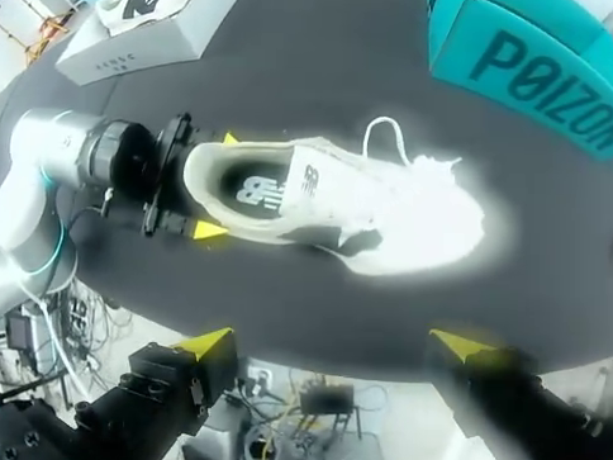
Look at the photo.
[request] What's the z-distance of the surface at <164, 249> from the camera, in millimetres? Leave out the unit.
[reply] 309
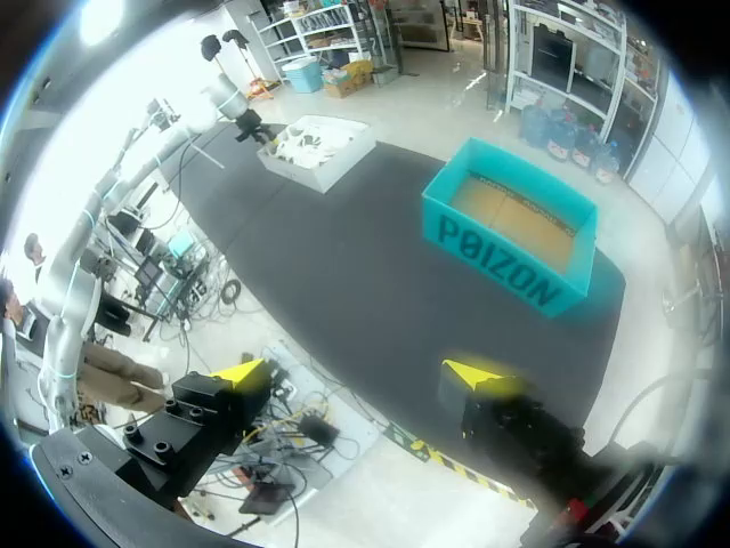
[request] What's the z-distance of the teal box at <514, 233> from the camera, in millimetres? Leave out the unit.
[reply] 538
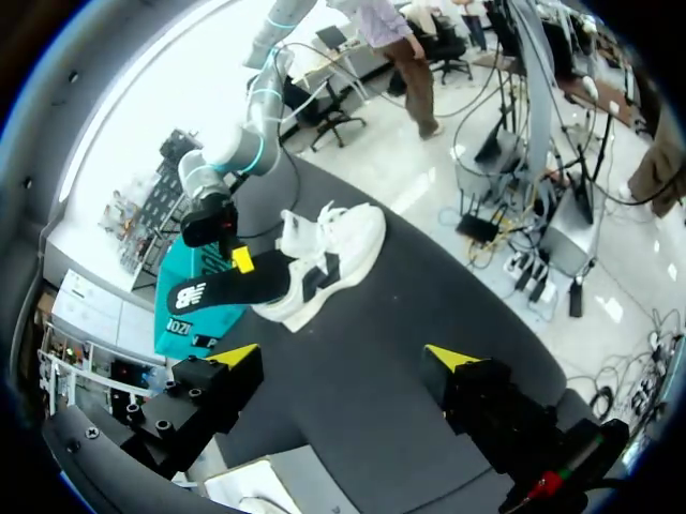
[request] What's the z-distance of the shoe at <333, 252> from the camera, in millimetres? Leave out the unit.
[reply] 373
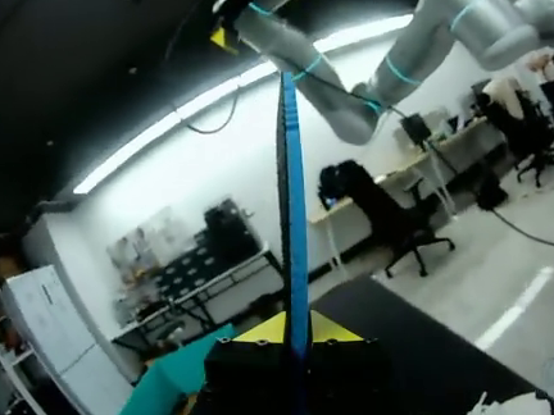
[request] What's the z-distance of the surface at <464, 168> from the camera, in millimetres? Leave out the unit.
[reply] 3068
